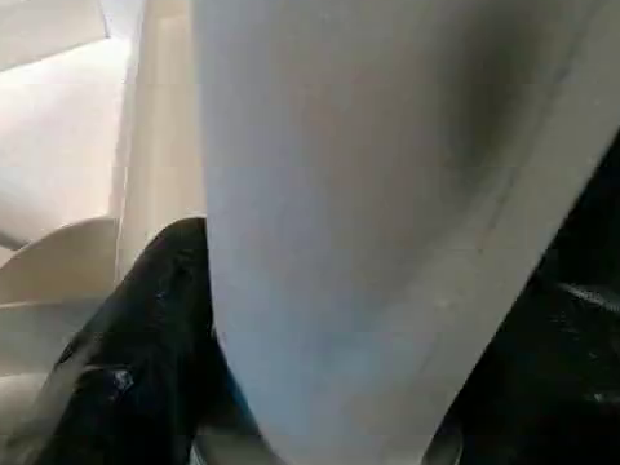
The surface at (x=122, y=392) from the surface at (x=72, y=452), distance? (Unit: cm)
0.8 cm
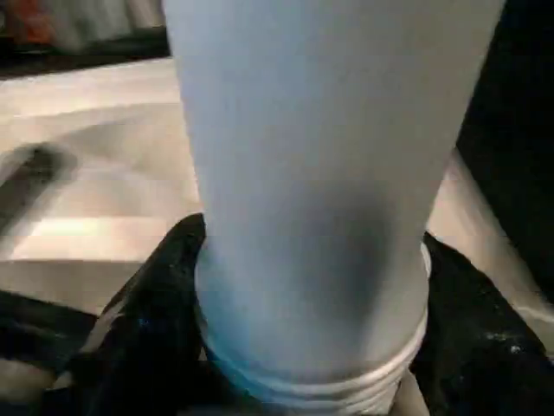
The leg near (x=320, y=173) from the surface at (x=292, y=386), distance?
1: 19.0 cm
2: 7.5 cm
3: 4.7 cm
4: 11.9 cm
3
